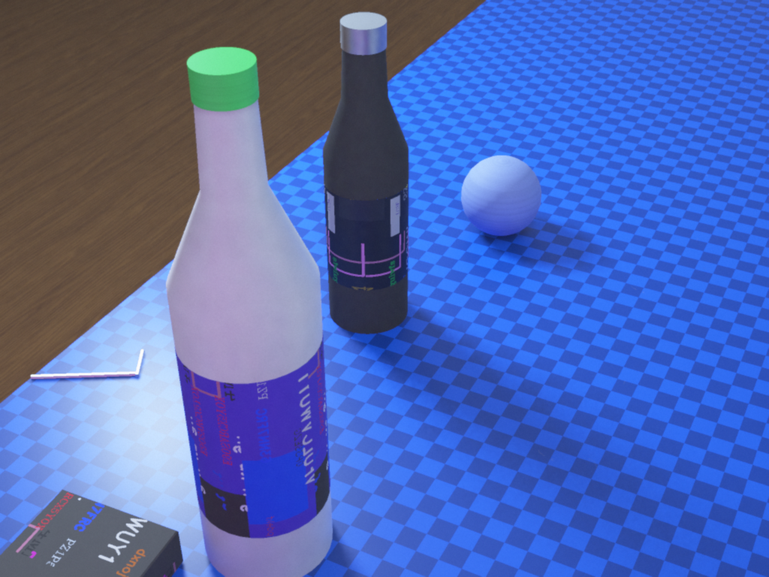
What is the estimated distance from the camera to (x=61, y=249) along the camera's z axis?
87.89 inches

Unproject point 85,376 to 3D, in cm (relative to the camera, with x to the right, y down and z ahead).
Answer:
(-21.1, 6.2, 76.1)

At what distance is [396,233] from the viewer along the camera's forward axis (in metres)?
0.762

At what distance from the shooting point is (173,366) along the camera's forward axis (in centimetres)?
77.3

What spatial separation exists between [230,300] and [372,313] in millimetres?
296

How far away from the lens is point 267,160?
2.543 m

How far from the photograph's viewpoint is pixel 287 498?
57.7 centimetres

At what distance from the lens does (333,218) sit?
75.7 centimetres

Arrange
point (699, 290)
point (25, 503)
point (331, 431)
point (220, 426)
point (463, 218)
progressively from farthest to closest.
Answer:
1. point (463, 218)
2. point (699, 290)
3. point (331, 431)
4. point (25, 503)
5. point (220, 426)

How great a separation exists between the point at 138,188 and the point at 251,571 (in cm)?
193.6

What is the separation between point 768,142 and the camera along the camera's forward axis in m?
1.047

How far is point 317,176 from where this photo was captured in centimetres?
99.7

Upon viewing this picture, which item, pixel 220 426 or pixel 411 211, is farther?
pixel 411 211

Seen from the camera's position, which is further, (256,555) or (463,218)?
(463,218)

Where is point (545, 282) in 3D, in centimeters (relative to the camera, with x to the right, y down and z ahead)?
(12.8, -0.4, 85.5)

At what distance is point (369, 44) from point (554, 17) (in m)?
0.689

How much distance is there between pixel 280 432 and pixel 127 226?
1837 millimetres

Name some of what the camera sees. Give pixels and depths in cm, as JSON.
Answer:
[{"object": "ball", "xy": [501, 195], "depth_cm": 86.8}]
